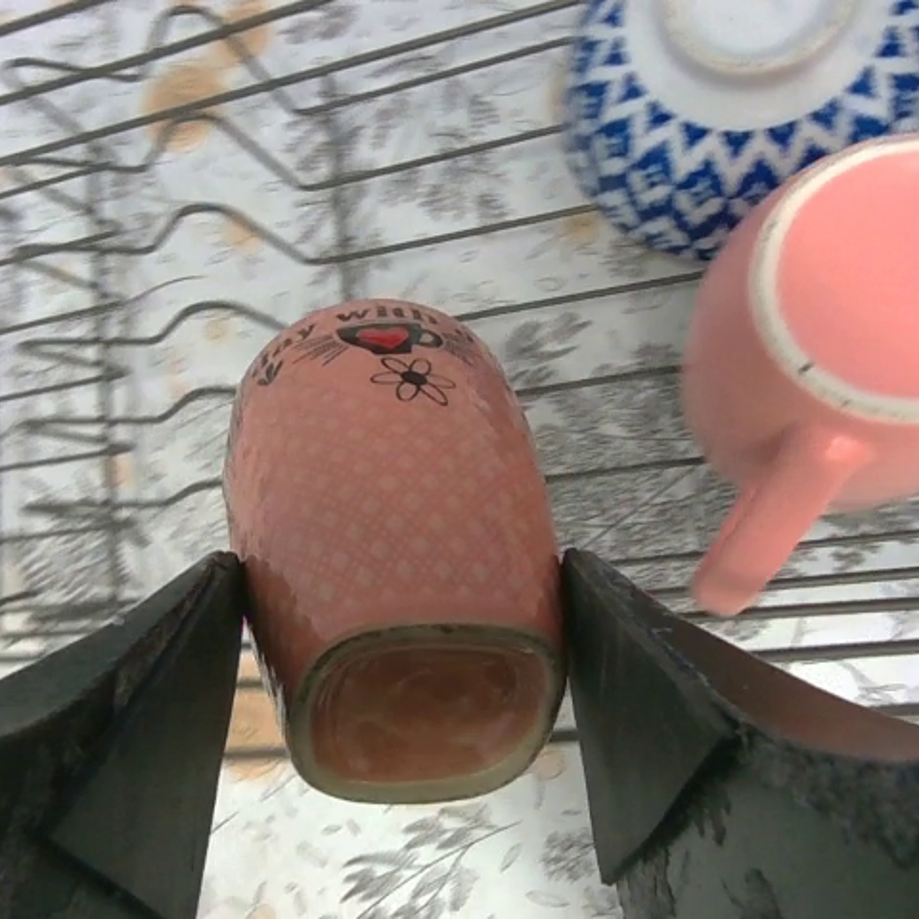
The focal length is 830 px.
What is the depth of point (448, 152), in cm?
32.3
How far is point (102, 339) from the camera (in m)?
0.368
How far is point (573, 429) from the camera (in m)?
0.301
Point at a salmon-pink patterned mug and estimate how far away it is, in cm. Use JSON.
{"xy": [391, 479], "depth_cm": 13.4}
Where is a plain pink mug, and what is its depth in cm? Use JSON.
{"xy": [908, 288], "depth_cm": 15.7}
